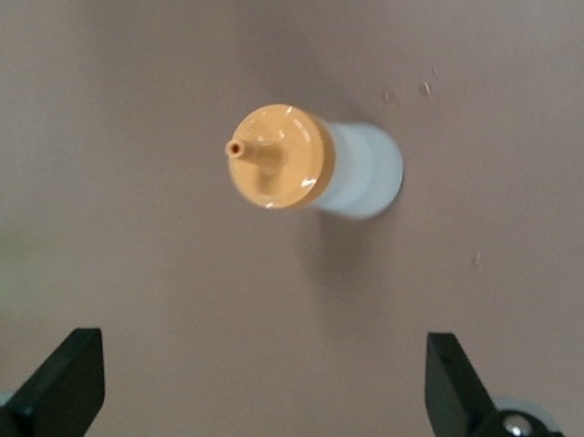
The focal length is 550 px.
1. How far is it, along the gripper's heading, from the fingertips to the orange nozzle cap at column 275, row 155 (cm)?
About 11.8 cm
